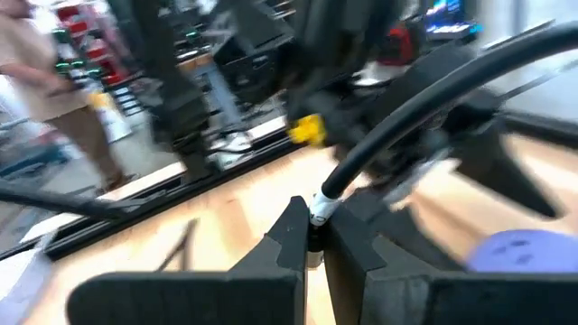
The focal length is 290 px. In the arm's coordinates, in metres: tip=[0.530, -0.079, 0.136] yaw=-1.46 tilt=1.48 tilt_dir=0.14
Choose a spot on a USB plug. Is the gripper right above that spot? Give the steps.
USB plug: pixel (318, 209)
Where the gripper would land: below the image
Gap right in the image ≈ 0.003 m
Gap up in the image ≈ -0.018 m (as if seen from straight overhead; perspective puts the point's pixel above the landing spot)
Image right, in the arm's axes = (cos(yaw), sin(yaw)) = (cos(-1.46), sin(-1.46)) = (0.111, -0.994)
Image up, in the arm's axes = (-sin(yaw), cos(yaw)) = (0.994, 0.111)
Move = gap right × image right + gap up × image up = 0.003 × (0.111, -0.994) + (-0.018) × (0.994, 0.111) = (-0.018, -0.005) m
New position = tip + move = (0.530, -0.079) + (-0.018, -0.005) = (0.512, -0.084) m
Distance to move = √((-0.018)² + (-0.005)²) = 0.019 m
Lined up (within 0.02 m)? 0.019 < 0.02, so yes
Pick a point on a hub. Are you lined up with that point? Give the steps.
Hub: pixel (523, 251)
Where the gripper would land: below the image
Gap right in the image ≈ 0.112 m
Gap up in the image ≈ 0.056 m
Image right, in the arm's axes = (cos(yaw), sin(yaw)) = (cos(-1.46), sin(-1.46)) = (0.111, -0.994)
Image up, in the arm's axes = (-sin(yaw), cos(yaw)) = (0.994, 0.111)
Move = gap right × image right + gap up × image up = 0.112 × (0.111, -0.994) + 0.056 × (0.994, 0.111) = (0.068, -0.105) m
New position = tip + move = (0.530, -0.079) + (0.068, -0.105) = (0.598, -0.184) m
Distance to move = √(0.068² + (-0.105)²) = 0.125 m
Lined up (within 0.02 m)? 0.125 ≥ 0.02, so no
